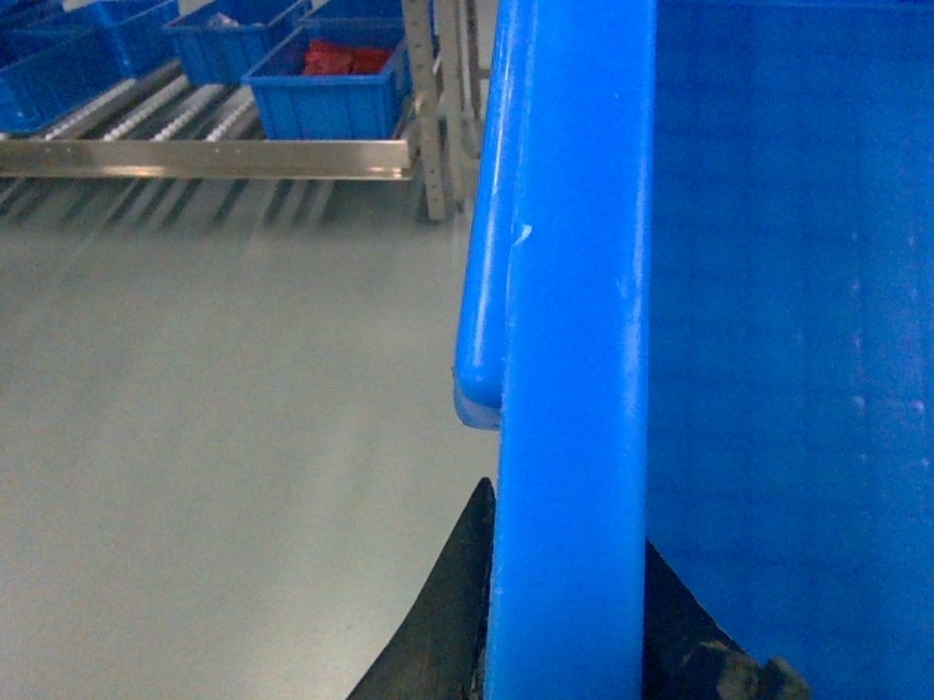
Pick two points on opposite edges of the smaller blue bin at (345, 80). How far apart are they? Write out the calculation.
Real size: about 37.3 cm
Endpoints: (244, 80), (406, 80)
Size in pixels = 406 - 244 = 162 px
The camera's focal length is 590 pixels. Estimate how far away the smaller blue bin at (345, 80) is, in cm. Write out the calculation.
Depth = focal length * real size / size in pixels = 590 * 37.3 / 162 = 135.8 cm
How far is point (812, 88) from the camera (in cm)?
24.1
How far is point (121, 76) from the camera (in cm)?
187.0
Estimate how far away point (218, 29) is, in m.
1.718
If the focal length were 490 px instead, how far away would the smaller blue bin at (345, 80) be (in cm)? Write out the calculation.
Depth = focal length * real size / size in pixels = 490 * 37.3 / 162 = 112.8 cm
